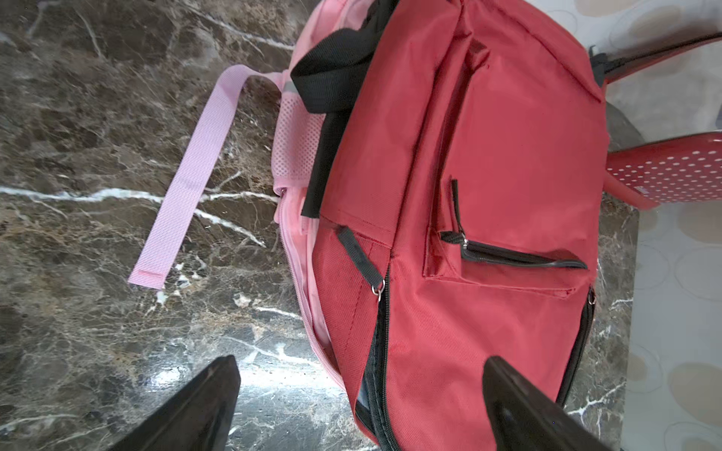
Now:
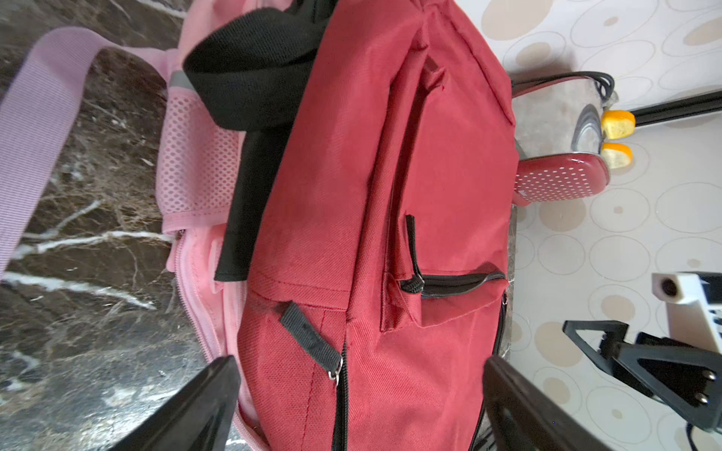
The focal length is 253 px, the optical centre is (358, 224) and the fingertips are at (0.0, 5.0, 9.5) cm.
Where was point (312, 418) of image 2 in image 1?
[358, 318]
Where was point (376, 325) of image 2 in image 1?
[419, 269]
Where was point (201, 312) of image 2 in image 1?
[292, 249]
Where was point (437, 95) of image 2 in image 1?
[485, 74]
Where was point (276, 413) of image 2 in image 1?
[333, 305]
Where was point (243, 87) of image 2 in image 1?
[325, 82]
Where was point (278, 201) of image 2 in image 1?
[340, 155]
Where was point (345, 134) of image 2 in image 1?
[390, 107]
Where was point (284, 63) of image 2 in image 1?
[353, 64]
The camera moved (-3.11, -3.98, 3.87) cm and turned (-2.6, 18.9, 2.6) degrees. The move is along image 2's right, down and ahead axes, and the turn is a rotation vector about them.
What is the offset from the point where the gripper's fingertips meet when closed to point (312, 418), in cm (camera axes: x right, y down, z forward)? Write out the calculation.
Match in image 1: (358, 318)
Lens distortion: small
Without the rotation = (358, 318) rotated by (2.6, -18.9, -2.6) degrees = (276, 312)
Parallax in y = 312 − 418 = -106 px
Pixels from centre = 312 − 224 = 88 px
Depth = (focal length × move down − pixels from centre × move ahead) ÷ parallax = (253 × (-3.98) − 88 × 3.87) ÷ (-106) = (-1006.94 − 340.56) ÷ (-106) = -1347.5 ÷ (-106) = 12.7 cm
Right of the camera ≈ -2.3 cm
Down from the camera ≈ 9.2 cm
Offset = (right, down, depth) − fingertips = (-2.3, 9.2, 12.7) − (0.0, 5.0, 9.5) = (-2.3, 4.2, 3.2) cm
Between the fingers? no
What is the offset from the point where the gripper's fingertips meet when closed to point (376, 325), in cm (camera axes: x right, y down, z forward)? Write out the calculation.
Match in image 1: (419, 269)
Lens distortion: small
Without the rotation = (419, 269) rotated by (2.6, -18.9, -2.6) degrees = (336, 255)
Parallax in y = 255 − 325 = -70 px
Pixels from centre = 255 − 224 = 31 px
Depth = (focal length × move down − pixels from centre × move ahead) ÷ parallax = (253 × (-3.98) − 31 × 3.87) ÷ (-70) = (-1006.94 − 119.97) ÷ (-70) = -1126.91 ÷ (-70) = 16.1 cm
Right of the camera ≈ 1.2 cm
Down from the camera ≈ 6.0 cm
Offset = (right, down, depth) − fingertips = (1.2, 6.0, 16.1) − (0.0, 5.0, 9.5) = (1.2, 1.0, 6.6) cm
Between the fingers? no
